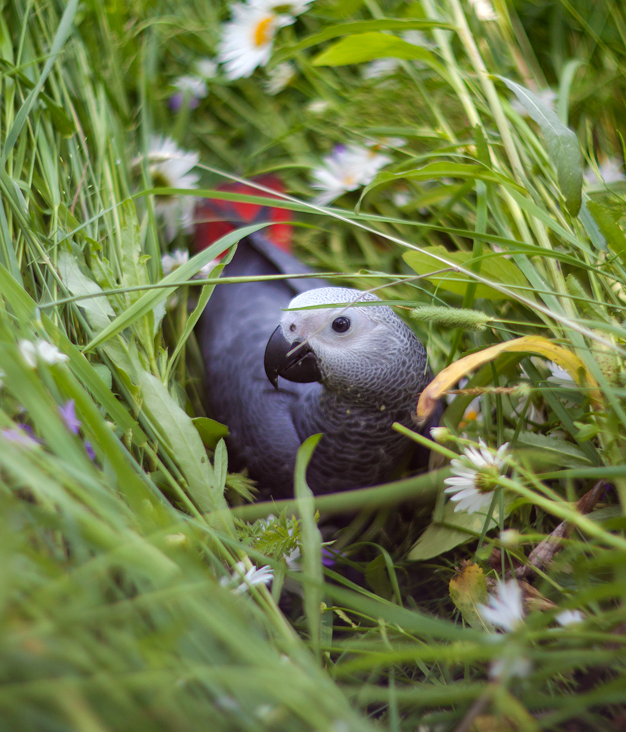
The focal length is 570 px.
Please report the distance between the lens and the yellow wilted leaf located at (491, 356). (Unit: inches) Number only. 9.0
which is nearer, the broad green leaf located at (309, 540) or the african grey parrot broad green leaf
Please report the distance between the lens and pixel (158, 165). (Unit: inches) Number only. 14.6
What depth would a depth sensor at the camera report for pixel (593, 26)? (Unit: inches) Number only. 14.8
camera to pixel (354, 341) distance pls
(Unit: inches) Number only. 10.5
the depth at pixel (384, 330)? (Unit: inches) Number only. 10.6
